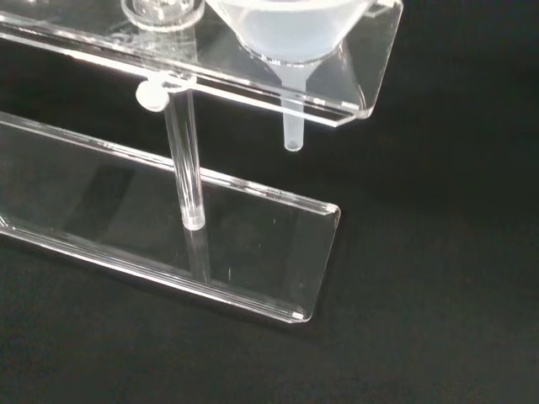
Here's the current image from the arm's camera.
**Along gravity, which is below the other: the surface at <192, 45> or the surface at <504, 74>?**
surface at <504, 74>

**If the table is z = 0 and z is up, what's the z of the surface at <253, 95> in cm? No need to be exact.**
18

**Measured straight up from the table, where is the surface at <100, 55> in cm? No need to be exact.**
18

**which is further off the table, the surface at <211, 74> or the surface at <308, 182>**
surface at <211, 74>

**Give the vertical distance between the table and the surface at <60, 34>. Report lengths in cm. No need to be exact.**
18

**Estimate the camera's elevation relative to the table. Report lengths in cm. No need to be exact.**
32

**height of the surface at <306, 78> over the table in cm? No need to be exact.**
18

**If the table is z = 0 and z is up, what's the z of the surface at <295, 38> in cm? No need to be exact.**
20

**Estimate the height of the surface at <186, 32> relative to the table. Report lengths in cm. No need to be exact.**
18

